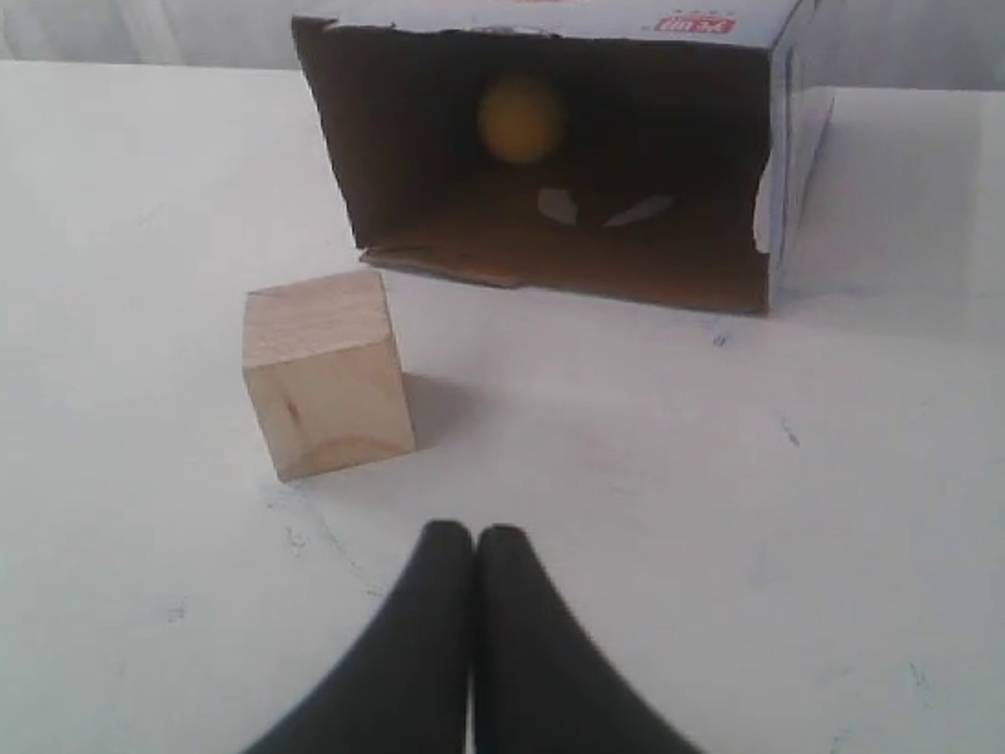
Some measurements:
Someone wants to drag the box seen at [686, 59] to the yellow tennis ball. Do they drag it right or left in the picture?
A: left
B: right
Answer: A
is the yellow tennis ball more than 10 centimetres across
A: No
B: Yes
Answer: A
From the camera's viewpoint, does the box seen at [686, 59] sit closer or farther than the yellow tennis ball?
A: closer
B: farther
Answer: A
